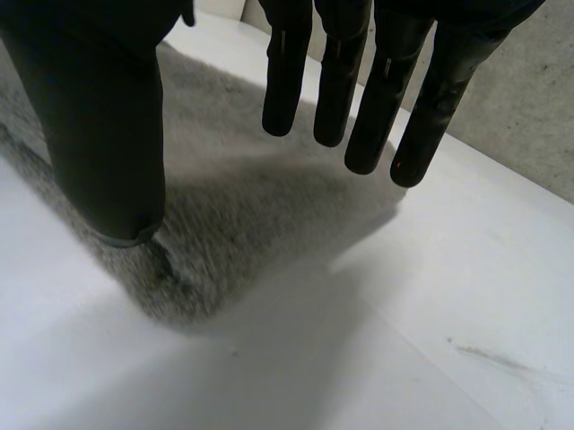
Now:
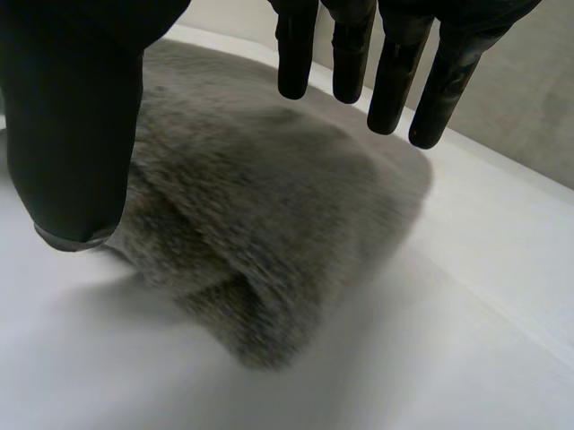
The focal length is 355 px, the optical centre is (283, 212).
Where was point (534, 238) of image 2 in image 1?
[441, 219]
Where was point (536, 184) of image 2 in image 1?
[462, 158]
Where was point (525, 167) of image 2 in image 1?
[455, 140]
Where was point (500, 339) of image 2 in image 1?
[370, 343]
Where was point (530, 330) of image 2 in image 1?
[407, 327]
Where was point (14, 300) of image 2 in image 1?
out of view
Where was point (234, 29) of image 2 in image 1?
out of view
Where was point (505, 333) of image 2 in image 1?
[378, 335]
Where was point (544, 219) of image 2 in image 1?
[459, 196]
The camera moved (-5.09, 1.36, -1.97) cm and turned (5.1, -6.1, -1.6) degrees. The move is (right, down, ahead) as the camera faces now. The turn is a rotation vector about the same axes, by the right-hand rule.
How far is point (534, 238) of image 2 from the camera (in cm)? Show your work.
Match in image 1: (441, 219)
Lens distortion: small
Corrected for the turn = (441, 219) rotated by (-5.1, 6.1, 1.6) degrees = (489, 257)
Shift in x = 489 - 534 = -45 px
Pixels from centre = 489 - 283 = 206 px
Depth = (focal length × move right - pixels from centre × move ahead) / shift = (355 × (-5.09) - 206 × (-1.97)) / (-45) = (-1806.95 - (-405.82)) / (-45) = -1401.13 / (-45) = 31.1 cm
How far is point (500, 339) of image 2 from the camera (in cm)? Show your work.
Match in image 1: (370, 343)
Lens distortion: small
Corrected for the turn = (370, 343) rotated by (-5.1, 6.1, 1.6) degrees = (411, 388)
Shift in x = 411 - 500 = -89 px
Pixels from centre = 411 - 283 = 128 px
Depth = (focal length × move right - pixels from centre × move ahead) / shift = (355 × (-5.09) - 128 × (-1.97)) / (-89) = (-1806.95 - (-252.16)) / (-89) = -1554.79 / (-89) = 17.5 cm
